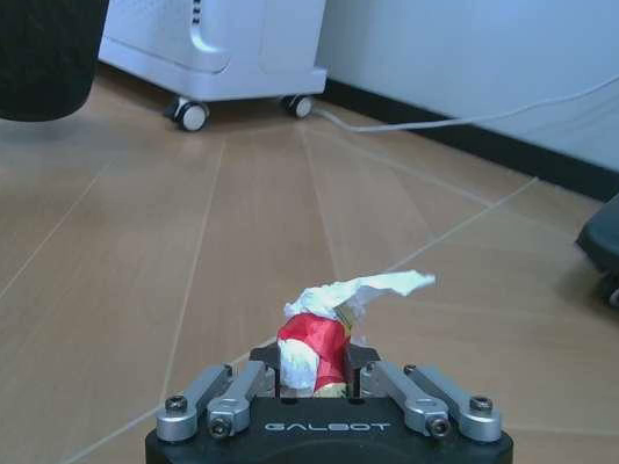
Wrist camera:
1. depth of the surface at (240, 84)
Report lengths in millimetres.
Maybe 772 mm.
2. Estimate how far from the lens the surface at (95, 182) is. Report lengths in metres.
I'd estimate 0.538 m.
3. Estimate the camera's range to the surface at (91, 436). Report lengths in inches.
I'd estimate 10.0 in.
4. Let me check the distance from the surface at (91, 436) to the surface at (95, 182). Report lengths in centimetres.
Estimated: 36.1 cm.
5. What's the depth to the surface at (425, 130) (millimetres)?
Around 999 mm.
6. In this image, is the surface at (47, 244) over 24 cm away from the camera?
Yes.
